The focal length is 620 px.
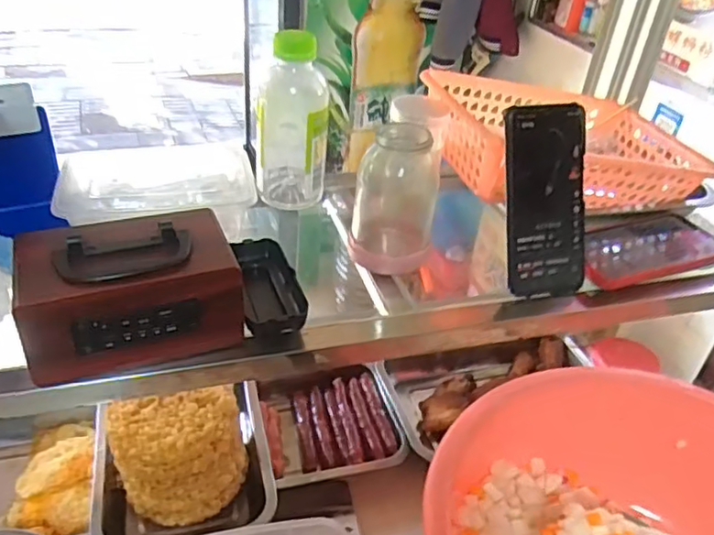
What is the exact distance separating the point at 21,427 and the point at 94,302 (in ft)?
1.69

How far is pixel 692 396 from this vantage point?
676mm

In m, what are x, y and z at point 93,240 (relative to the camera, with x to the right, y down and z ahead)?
(-0.188, -0.019, 0.439)

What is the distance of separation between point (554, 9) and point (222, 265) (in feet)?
5.55

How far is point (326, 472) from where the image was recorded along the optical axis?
2.562ft

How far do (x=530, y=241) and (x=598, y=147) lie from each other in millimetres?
310

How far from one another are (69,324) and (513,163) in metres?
0.37

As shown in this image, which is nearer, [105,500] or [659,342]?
[105,500]

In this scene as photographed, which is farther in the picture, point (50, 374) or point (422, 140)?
point (422, 140)

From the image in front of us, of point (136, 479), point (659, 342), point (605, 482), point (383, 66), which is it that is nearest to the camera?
point (136, 479)

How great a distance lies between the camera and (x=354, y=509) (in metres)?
0.75

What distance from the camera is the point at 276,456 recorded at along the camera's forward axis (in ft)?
2.56

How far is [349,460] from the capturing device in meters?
0.79

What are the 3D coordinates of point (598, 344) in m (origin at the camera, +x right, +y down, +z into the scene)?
(0.639, 0.206, 1.679)

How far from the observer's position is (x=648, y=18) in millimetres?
757

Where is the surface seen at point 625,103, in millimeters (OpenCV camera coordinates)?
(331, -202, 782)

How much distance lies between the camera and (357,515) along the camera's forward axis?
2.429 ft

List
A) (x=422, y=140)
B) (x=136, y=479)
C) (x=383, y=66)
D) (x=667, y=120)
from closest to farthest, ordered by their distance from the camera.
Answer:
(x=422, y=140)
(x=136, y=479)
(x=667, y=120)
(x=383, y=66)

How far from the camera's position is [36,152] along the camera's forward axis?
572 mm

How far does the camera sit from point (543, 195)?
0.54m

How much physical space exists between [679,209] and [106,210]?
585 millimetres

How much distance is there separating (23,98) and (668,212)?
0.64 m

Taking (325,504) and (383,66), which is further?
(383,66)
